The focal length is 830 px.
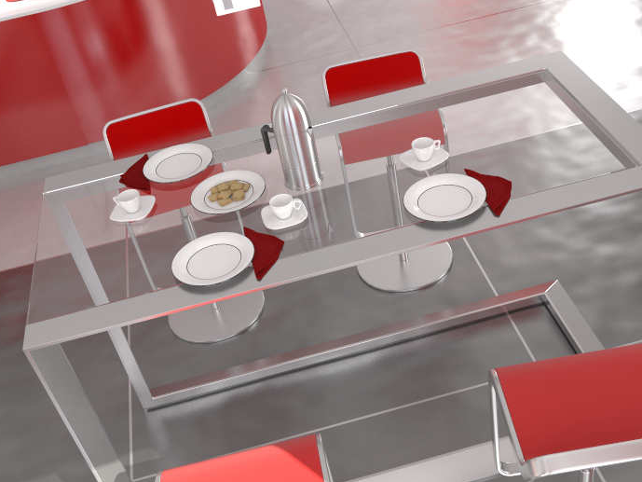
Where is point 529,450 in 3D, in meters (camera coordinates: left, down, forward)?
(-0.46, 0.46, 1.80)

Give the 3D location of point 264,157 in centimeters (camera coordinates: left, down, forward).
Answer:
(17, -25, 248)

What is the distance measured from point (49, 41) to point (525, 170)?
3018mm

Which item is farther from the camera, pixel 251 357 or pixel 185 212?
pixel 251 357

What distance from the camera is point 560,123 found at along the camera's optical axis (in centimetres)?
235

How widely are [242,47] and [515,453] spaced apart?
3796mm

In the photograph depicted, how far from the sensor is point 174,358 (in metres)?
3.33

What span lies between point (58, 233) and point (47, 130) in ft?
8.13

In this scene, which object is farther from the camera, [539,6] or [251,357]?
[539,6]

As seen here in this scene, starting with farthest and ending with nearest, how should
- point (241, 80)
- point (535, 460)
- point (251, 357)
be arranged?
point (241, 80)
point (251, 357)
point (535, 460)

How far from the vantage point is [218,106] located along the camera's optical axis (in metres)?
5.02

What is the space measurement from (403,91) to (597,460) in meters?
1.41

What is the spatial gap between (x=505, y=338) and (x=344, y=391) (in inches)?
25.3

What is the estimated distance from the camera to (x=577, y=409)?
6.12 feet

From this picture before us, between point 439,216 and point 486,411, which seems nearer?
point 439,216

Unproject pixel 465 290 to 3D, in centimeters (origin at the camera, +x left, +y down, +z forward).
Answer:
(-59, 20, 335)

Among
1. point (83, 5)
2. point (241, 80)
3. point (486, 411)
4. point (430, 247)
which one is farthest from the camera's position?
point (241, 80)

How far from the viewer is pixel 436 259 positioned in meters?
3.52

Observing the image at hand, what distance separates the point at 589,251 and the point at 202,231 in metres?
1.86

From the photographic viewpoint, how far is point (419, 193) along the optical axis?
86.2 inches

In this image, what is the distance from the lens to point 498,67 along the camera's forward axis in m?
2.68

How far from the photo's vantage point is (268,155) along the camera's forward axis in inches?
98.0

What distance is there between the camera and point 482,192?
2130 millimetres
